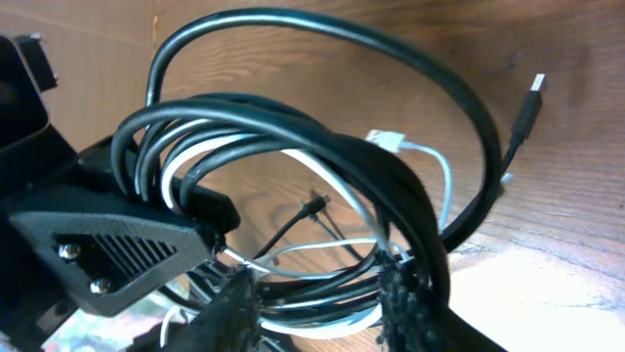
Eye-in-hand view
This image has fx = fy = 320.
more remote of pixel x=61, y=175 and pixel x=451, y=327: Pixel x=61, y=175.
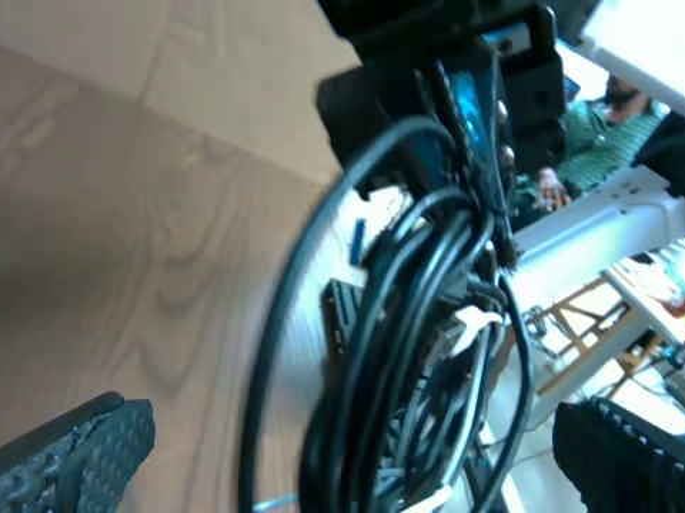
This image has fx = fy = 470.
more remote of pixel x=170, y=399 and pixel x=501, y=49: Pixel x=170, y=399.
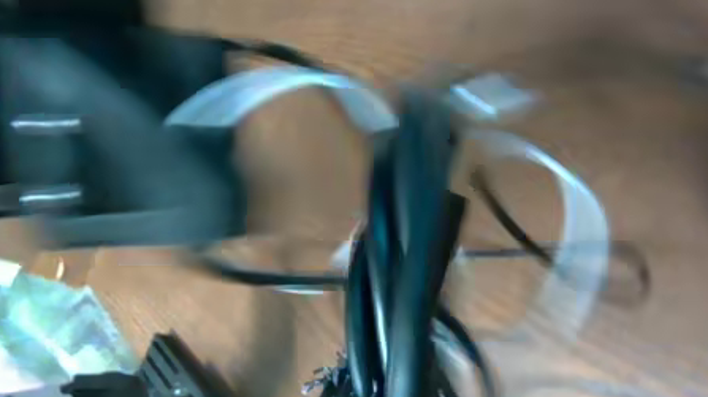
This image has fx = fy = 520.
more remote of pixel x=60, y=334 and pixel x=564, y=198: Pixel x=60, y=334.
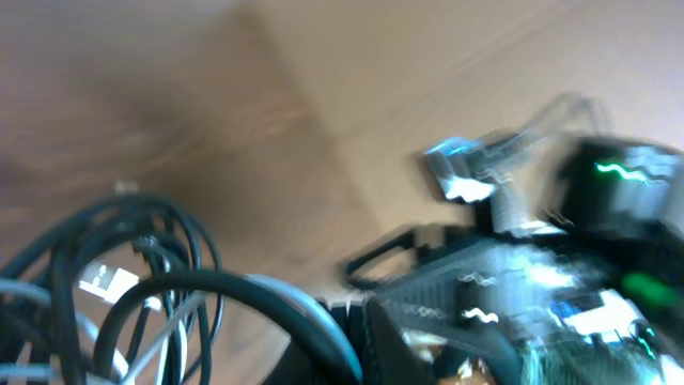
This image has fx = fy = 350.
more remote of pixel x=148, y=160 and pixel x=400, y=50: Pixel x=400, y=50.
